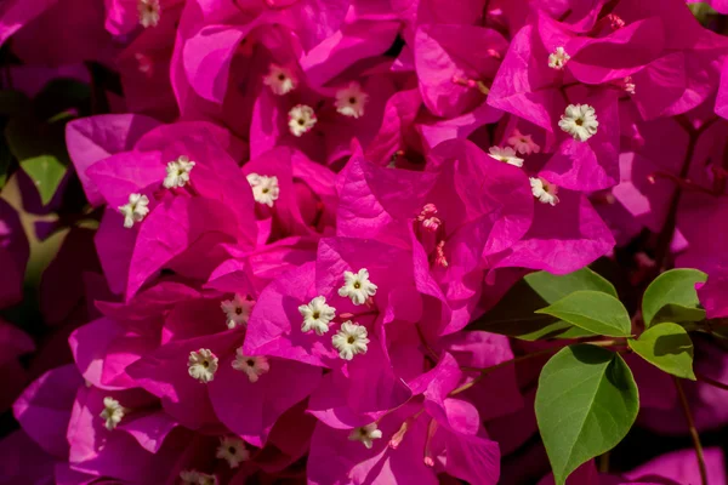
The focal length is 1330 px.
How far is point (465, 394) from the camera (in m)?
0.332
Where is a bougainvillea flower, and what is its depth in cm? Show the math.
Pixel: (441, 210)
Endpoints: (341, 198), (528, 222)
Size in the image = sqrt((528 - 341)^2 + (222 - 198)^2) = 189 px
True size: about 4.4 cm
Depth = focal length * true size / size in the image = 1330 * 4.4 / 189 = 31.0 cm
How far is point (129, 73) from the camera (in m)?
0.360
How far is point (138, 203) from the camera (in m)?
0.332
